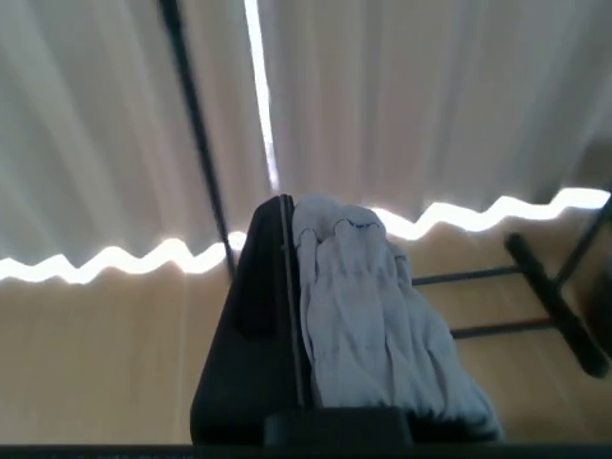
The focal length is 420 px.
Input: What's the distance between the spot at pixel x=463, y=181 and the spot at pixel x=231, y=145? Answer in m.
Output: It's about 0.606 meters.
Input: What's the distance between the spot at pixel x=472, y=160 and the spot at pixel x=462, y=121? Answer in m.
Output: It's about 0.119 meters.
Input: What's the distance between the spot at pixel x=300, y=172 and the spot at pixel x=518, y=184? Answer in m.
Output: It's about 0.586 meters.
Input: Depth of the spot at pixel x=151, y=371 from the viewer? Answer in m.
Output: It's about 0.946 meters away.
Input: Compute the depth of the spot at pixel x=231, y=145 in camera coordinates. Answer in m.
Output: It's roughly 0.950 meters from the lens.
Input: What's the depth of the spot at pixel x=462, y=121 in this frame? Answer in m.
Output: It's about 1.001 meters away.
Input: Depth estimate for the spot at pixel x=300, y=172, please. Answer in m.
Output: The depth is 1.030 meters.
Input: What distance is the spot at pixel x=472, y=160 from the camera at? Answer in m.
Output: 1.077 meters.
